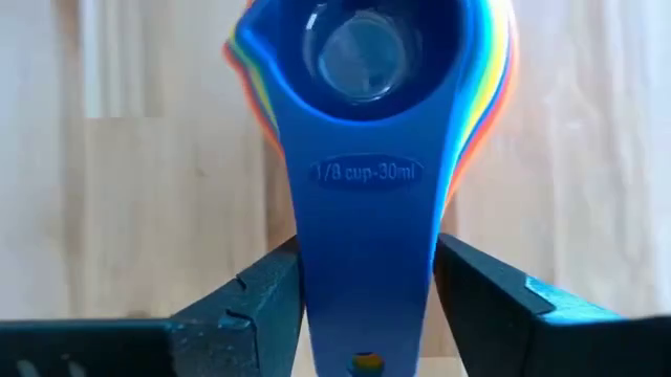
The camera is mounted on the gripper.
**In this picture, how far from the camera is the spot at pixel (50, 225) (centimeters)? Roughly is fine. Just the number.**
16

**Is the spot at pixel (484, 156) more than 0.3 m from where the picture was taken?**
no

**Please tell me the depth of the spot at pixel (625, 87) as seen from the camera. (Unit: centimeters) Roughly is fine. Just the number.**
15

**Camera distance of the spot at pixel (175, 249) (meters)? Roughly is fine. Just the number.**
0.16

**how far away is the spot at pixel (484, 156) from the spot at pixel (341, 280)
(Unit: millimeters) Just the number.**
102

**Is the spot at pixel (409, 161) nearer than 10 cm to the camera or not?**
yes

